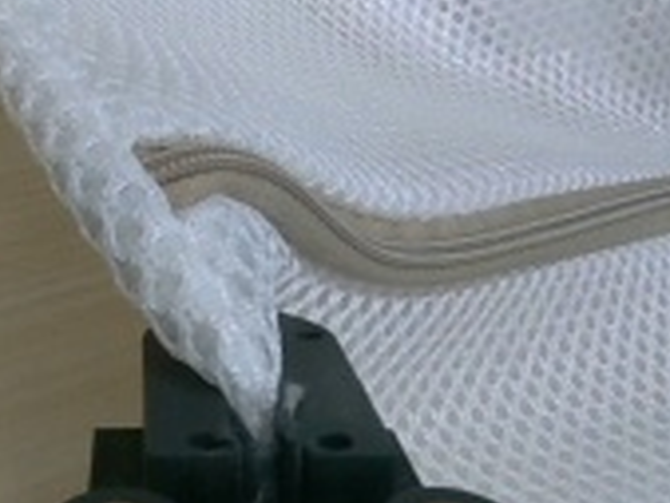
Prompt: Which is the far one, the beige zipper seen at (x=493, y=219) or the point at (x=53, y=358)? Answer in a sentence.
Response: When the beige zipper seen at (x=493, y=219) and the point at (x=53, y=358) are compared by camera distance, the farther is the beige zipper seen at (x=493, y=219).

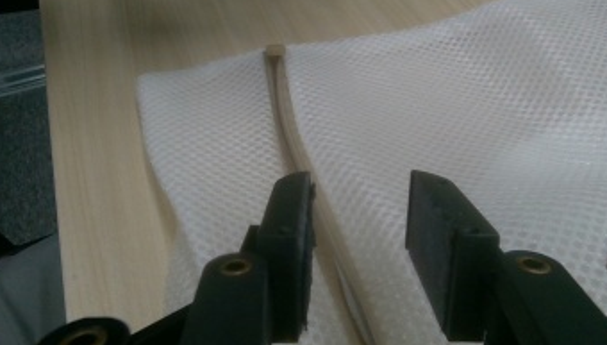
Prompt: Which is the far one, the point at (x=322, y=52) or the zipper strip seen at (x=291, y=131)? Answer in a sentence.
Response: When the point at (x=322, y=52) and the zipper strip seen at (x=291, y=131) are compared by camera distance, the farther is the point at (x=322, y=52).

